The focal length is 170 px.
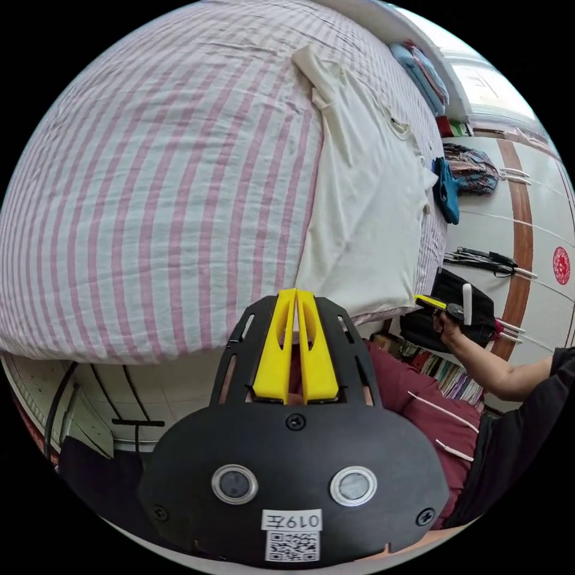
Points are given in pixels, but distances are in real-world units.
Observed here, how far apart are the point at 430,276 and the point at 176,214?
1.262 m

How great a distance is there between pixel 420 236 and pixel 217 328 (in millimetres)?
899

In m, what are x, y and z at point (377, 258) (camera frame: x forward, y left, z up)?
(0.459, -0.259, 0.101)

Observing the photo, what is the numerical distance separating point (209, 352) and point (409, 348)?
2.952m

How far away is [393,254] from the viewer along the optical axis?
0.510 meters

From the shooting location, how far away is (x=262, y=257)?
0.289 metres

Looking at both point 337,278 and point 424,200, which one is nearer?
point 337,278

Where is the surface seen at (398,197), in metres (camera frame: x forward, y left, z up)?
(0.469, -0.381, 0.332)

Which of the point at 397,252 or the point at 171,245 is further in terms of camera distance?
the point at 397,252

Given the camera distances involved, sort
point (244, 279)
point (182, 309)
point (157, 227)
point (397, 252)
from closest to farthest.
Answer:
point (157, 227) < point (182, 309) < point (244, 279) < point (397, 252)

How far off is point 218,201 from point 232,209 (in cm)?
2.6

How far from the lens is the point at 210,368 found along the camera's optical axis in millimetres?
1036

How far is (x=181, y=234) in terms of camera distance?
210 millimetres

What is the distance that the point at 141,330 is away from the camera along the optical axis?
0.656 ft

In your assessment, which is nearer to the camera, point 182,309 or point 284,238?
point 182,309

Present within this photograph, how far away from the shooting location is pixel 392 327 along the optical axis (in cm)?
229.0

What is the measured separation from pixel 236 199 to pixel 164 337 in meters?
0.253

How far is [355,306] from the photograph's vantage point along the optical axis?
0.427 metres

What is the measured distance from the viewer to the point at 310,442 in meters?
0.041

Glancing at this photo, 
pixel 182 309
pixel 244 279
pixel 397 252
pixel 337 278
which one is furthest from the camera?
pixel 397 252

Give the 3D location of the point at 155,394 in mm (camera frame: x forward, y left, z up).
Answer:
(851, 988, -744)

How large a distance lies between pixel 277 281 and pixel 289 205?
0.146 metres

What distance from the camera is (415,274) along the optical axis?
0.678m
